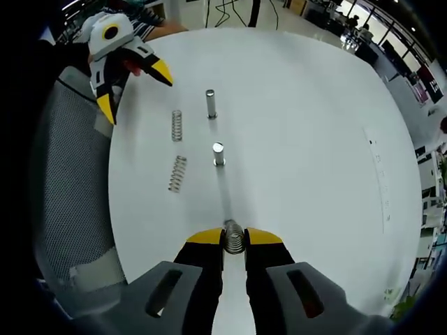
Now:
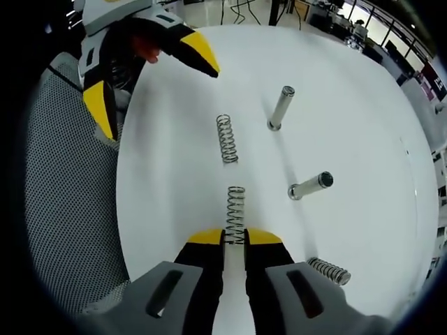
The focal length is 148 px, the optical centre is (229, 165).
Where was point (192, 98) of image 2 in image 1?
[162, 99]
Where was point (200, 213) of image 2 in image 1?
[159, 175]
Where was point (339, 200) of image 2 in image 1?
[264, 173]
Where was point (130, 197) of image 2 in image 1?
[119, 168]
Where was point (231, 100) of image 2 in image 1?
[187, 101]
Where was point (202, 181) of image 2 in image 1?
[162, 155]
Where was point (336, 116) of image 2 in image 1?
[276, 107]
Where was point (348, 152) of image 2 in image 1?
[280, 136]
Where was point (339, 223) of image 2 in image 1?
[263, 192]
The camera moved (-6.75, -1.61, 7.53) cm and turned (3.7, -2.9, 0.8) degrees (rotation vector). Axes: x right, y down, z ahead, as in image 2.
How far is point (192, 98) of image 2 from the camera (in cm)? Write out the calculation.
In image 1: (162, 99)
Lens distortion: too large to triangulate
Estimated depth: about 18.4 cm
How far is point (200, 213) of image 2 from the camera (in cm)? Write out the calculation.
In image 1: (159, 175)
Lens distortion: too large to triangulate
Estimated depth: about 13.5 cm
